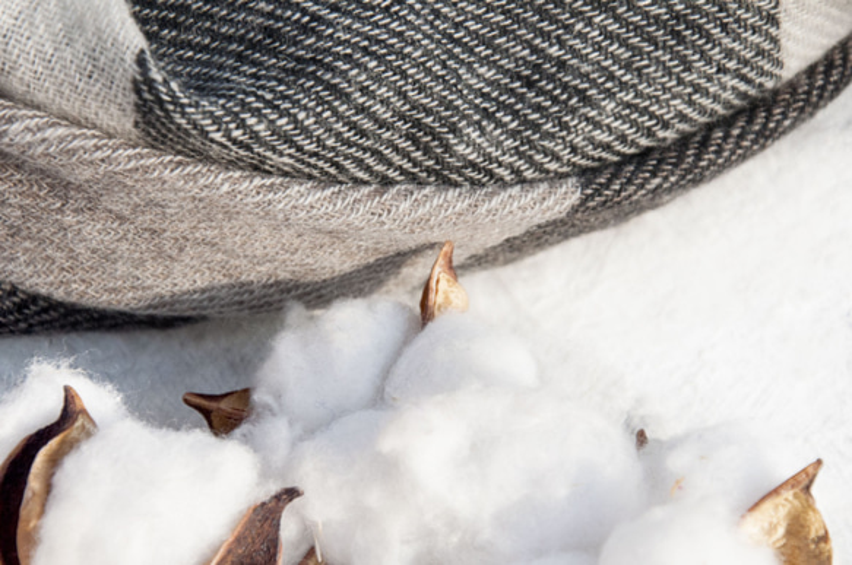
Distance from the cotton seed pod located at (442, 288) to point (762, 69)? Answer in inches.
Approximately 3 inches.

Depth reading at the cotton boll located at (518, 467)? Answer in inches.
Approximately 7 inches.

I want the one farther from the camera, point (31, 143) or point (762, 69).
Point (762, 69).

Depth to the cotton seed pod located at (442, 288), please. Answer in inches.
Approximately 8 inches.

I need to know: is point (829, 339) over 20 inches from the camera? Yes or no?
No.

What is the depth value of point (366, 85)? Answer in inches.
Approximately 8 inches.

What's the straight distance from the cotton boll located at (518, 467) over to point (31, 143)? Answer in inches.
Approximately 4 inches.

